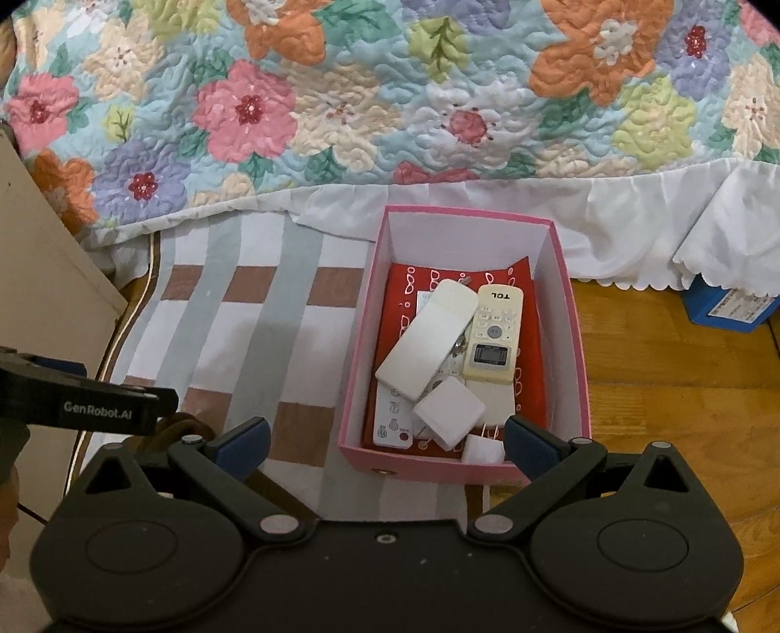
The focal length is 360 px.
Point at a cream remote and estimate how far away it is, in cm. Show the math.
Position in the image: (491, 354)
Endpoints: (471, 330), (519, 337)
Size in the image = √((519 − 471)² + (337 − 330)²) = 49 px
Physical size ≈ 5.6 cm
Distance from the camera = focal length × physical size ÷ size in the image = 360 × 5.6 ÷ 49 = 41.1 cm
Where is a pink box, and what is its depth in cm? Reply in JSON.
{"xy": [415, 236], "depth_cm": 45.8}
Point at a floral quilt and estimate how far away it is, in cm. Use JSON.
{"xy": [142, 110], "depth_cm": 35.1}
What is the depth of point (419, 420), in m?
0.373
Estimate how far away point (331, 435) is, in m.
0.399
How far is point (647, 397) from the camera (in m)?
0.389
